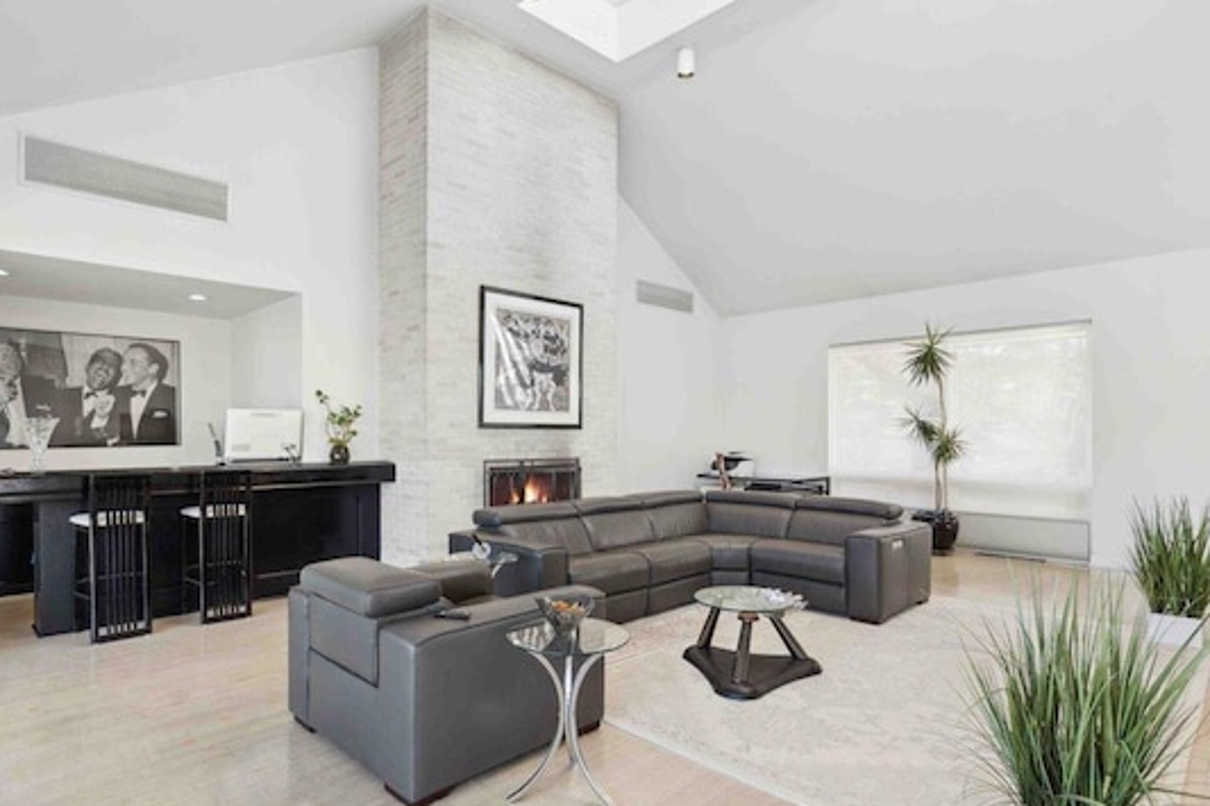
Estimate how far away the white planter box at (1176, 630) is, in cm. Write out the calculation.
Endpoints: (1148, 628), (1201, 635)
True size ≈ 30.8 cm
Size in the image = √((1201 - 1148)² + (635 - 628)²) = 53 px
Focal length ≈ 690 px
Distance = focal length · true size / size in the image = 690 · 30.8 / 53 = 401.0 cm
